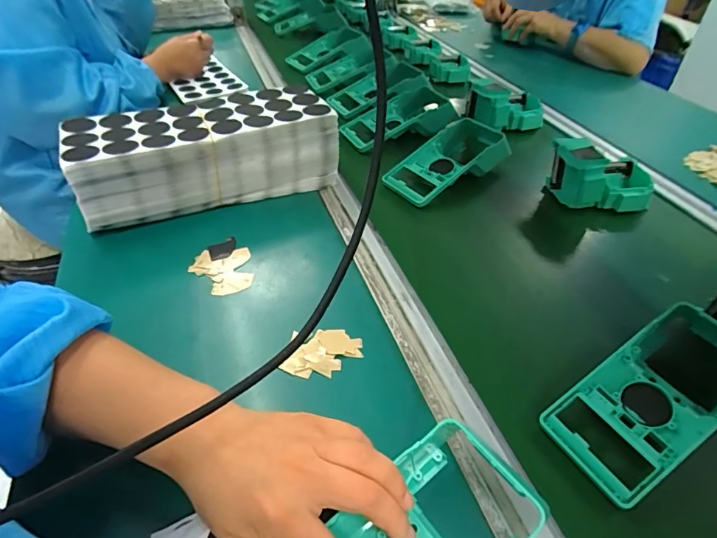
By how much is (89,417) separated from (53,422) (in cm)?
2.4

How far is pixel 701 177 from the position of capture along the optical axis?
59.9 centimetres

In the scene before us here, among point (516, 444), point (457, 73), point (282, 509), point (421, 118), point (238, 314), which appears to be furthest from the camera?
point (457, 73)

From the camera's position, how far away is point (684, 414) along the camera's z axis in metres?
0.32

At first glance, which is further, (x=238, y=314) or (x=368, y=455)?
(x=238, y=314)

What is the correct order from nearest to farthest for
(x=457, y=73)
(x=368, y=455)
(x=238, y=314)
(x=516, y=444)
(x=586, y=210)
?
(x=368, y=455), (x=516, y=444), (x=238, y=314), (x=586, y=210), (x=457, y=73)

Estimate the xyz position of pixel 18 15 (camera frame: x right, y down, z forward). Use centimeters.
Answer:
(-46.7, -34.9, 60.8)

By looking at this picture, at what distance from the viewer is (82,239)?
2.686 ft

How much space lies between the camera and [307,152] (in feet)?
1.81

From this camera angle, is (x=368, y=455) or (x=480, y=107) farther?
(x=480, y=107)

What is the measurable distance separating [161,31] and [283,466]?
4.067 feet

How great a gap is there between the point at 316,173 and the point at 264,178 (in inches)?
2.74

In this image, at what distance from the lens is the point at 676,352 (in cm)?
38.0

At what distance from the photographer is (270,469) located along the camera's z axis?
238mm

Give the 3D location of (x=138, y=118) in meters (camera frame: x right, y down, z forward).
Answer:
(-0.260, -0.179, 0.520)

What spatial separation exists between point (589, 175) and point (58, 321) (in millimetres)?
540

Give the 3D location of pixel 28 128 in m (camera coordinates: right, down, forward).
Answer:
(-0.488, -0.208, 0.654)

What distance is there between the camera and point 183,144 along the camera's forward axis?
48.2 cm

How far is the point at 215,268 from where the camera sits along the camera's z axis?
1.520 feet

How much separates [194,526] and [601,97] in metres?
0.98

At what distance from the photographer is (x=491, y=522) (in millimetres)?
280

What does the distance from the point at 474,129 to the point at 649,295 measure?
33.0 cm

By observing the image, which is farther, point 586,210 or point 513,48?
point 513,48
